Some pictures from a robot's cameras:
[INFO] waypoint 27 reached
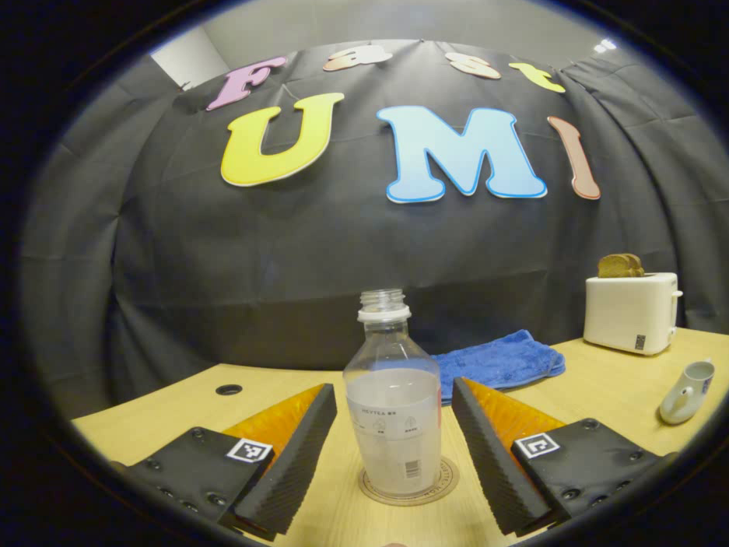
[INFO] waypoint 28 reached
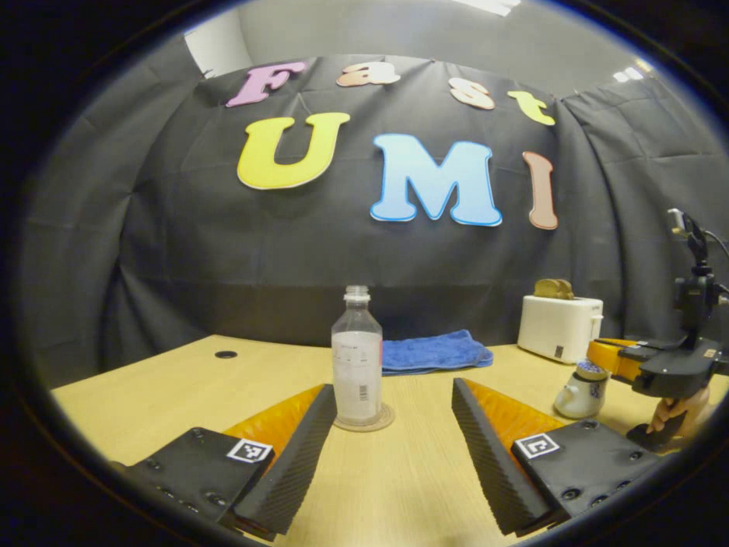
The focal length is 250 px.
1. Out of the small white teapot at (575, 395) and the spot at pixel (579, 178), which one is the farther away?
spot at pixel (579, 178)
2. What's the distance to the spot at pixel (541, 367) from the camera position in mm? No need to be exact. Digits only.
434
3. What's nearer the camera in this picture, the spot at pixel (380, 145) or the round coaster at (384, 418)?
round coaster at (384, 418)
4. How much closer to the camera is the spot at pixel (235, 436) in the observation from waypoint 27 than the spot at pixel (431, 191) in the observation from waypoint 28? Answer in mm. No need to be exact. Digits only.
561
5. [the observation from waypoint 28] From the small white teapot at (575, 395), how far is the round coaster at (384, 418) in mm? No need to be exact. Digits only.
283
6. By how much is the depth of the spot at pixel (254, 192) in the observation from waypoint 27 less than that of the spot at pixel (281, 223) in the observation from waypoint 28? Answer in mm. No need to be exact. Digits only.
123
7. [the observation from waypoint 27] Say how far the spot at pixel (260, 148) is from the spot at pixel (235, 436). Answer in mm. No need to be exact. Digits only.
690
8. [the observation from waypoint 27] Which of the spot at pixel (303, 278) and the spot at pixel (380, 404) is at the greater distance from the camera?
spot at pixel (303, 278)
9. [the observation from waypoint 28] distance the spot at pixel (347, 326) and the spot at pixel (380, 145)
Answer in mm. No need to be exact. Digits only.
616
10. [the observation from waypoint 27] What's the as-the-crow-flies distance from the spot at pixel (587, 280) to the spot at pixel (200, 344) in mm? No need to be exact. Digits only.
1014
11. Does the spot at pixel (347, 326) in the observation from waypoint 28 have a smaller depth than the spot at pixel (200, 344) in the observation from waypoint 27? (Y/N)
Y
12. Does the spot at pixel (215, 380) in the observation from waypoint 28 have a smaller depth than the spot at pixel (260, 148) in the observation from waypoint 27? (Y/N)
Y
